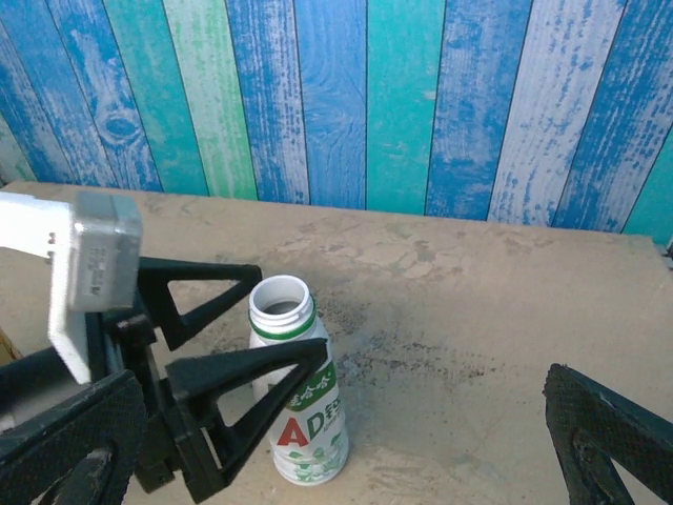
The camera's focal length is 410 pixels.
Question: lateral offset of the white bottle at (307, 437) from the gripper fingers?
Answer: 24 millimeters left or so.

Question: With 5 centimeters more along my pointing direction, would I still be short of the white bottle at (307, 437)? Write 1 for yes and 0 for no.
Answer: 1

